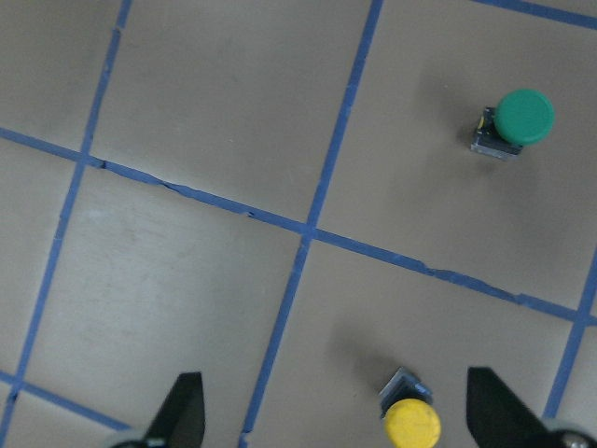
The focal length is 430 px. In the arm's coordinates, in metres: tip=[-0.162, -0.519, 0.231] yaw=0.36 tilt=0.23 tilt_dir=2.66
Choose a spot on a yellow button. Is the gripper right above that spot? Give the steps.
Yellow button: at (411, 422)
Where the gripper would land: (355, 308)
Gap right in the picture ~ 0.041 m
Gap up in the picture ~ -0.071 m
Picture right, in the arm's axes = (cos(yaw), sin(yaw)) = (cos(0.36), sin(0.36)) = (0.936, 0.352)
Picture up, in the arm's axes = (-sin(yaw), cos(yaw)) = (-0.352, 0.936)
Move = gap right * picture right + gap up * picture up = 0.041 * (0.936, 0.352) + (-0.071) * (-0.352, 0.936) = (0.063, -0.052) m
New position = tip + move = (-0.162, -0.519) + (0.063, -0.052) = (-0.099, -0.571) m
Length of the move = sqrt(0.063**2 + (-0.052)**2) = 0.082 m
Lined up (within 0.02 m)? 0.082 >= 0.02, so no
